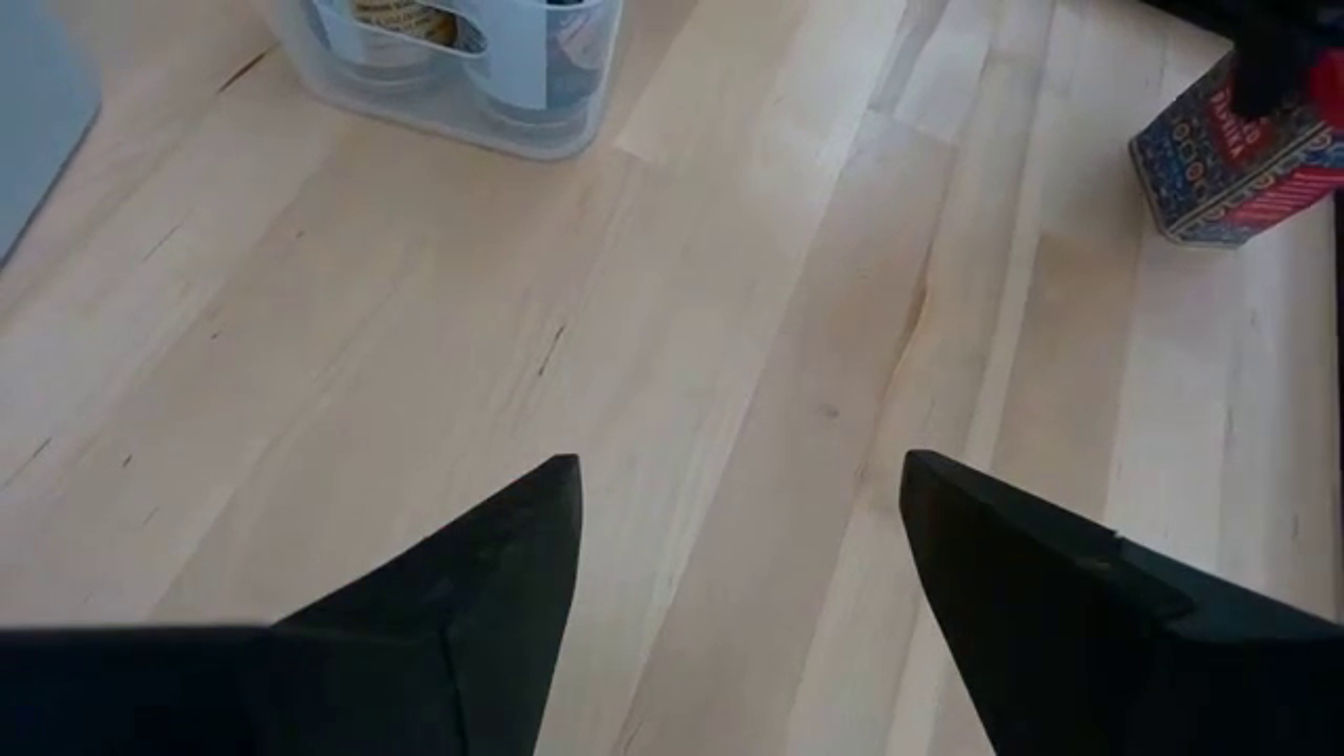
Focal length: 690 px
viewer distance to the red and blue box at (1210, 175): 29.8 cm
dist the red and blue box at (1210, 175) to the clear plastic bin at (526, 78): 29.5 cm
